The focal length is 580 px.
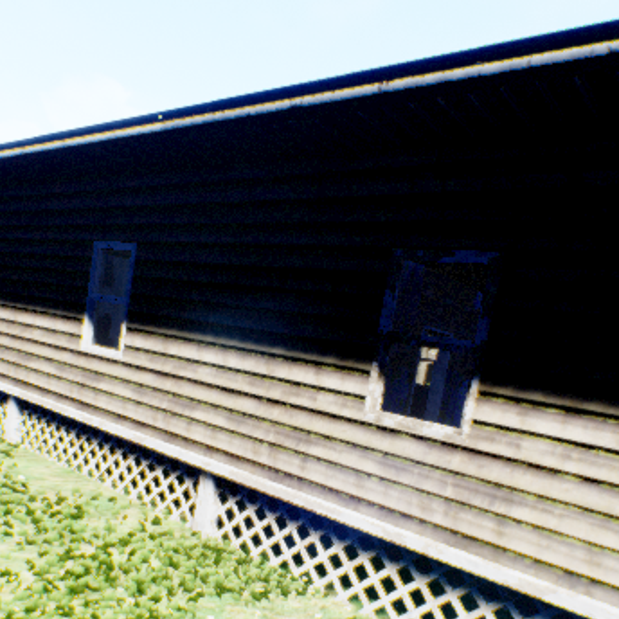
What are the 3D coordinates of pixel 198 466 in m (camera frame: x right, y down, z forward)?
(-1.34, 1.93, 6.72)

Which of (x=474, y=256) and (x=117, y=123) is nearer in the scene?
(x=474, y=256)

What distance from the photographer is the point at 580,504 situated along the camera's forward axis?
4.14 meters

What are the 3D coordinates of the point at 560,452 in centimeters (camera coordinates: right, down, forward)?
(190, 110, 430)

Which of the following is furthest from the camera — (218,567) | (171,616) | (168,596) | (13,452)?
(13,452)

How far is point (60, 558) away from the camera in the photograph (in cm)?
513

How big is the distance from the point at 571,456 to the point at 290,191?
3826mm

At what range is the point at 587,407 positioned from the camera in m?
4.25

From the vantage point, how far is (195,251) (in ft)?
23.6

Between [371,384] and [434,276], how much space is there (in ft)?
17.3

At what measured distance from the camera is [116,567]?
525 centimetres

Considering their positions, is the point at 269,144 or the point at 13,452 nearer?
the point at 269,144

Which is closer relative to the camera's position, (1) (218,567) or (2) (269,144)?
(1) (218,567)

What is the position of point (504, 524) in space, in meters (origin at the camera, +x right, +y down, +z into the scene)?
(1.56, 1.73, 4.43)

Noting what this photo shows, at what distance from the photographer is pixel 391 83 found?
4.29 meters

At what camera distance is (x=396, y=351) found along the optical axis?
31.2ft

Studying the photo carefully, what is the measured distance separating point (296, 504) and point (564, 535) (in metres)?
2.63

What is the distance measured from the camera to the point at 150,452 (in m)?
7.36

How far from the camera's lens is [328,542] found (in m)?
7.01

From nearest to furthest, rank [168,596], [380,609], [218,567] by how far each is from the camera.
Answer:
[168,596], [380,609], [218,567]

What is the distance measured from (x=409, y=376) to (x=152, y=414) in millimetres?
4623

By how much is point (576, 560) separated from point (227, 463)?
370 cm

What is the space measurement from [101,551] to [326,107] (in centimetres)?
457
